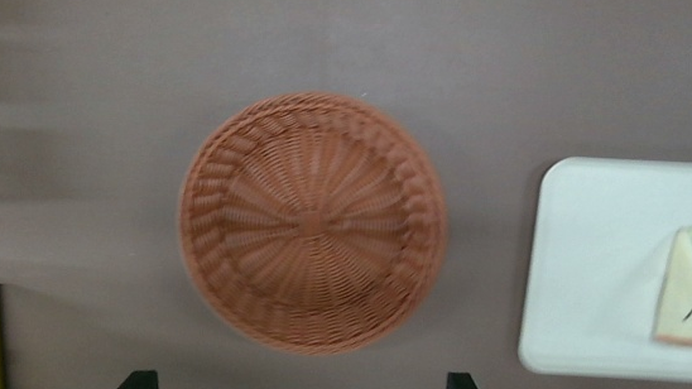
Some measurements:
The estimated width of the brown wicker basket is two hundred eighty-eight millimetres.
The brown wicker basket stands fifty-nine millimetres high.
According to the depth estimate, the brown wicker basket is five hundred seventy-one millimetres from the camera.
